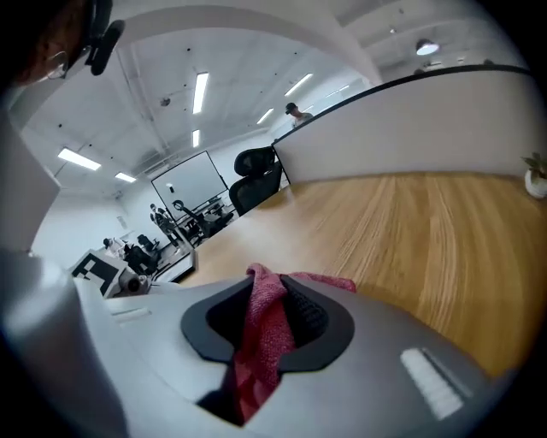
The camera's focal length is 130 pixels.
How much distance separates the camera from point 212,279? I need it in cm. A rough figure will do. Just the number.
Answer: 26
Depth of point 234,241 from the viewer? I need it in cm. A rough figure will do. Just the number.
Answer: 39
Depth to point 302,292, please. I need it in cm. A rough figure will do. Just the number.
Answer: 7
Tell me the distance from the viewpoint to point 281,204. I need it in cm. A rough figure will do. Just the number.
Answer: 49
